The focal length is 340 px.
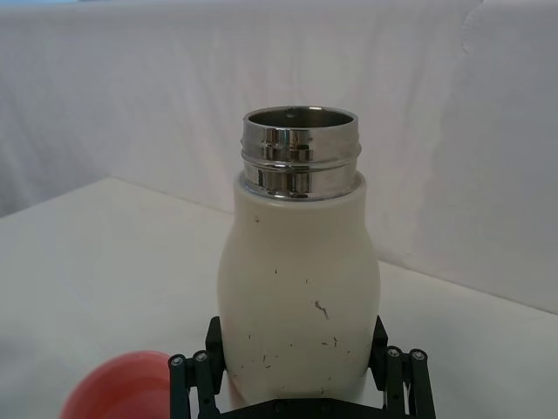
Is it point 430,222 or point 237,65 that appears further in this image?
point 237,65

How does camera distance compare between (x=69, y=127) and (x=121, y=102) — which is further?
(x=69, y=127)

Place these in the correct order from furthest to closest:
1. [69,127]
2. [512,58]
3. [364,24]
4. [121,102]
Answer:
[69,127] > [121,102] > [364,24] > [512,58]

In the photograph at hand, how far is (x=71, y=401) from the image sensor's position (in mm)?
194

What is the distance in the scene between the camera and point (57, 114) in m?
0.683

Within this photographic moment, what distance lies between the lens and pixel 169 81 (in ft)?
1.606

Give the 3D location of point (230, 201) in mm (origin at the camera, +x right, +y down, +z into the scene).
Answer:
(-80, -22, 539)

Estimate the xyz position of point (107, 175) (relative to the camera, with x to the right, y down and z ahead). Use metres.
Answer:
(-0.351, -0.079, 0.690)

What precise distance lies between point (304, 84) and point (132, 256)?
1.045ft

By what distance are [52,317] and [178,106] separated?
317 millimetres

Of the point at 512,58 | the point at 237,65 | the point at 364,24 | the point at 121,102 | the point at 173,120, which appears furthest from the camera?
the point at 121,102

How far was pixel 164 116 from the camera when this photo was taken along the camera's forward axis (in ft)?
1.729

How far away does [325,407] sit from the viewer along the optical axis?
0.410ft

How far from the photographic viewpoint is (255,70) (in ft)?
1.350

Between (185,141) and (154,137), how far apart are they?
0.069 meters

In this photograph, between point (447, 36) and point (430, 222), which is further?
point (430, 222)

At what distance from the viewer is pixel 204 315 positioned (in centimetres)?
36.8

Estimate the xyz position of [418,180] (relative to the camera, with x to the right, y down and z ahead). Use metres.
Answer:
(0.147, -0.037, 0.368)

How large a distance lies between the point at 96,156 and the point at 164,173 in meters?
0.192

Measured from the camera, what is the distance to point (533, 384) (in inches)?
11.49

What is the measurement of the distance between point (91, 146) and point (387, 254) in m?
0.587

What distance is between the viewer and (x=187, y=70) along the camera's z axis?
18.23 inches

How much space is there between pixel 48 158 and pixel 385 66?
0.785 m
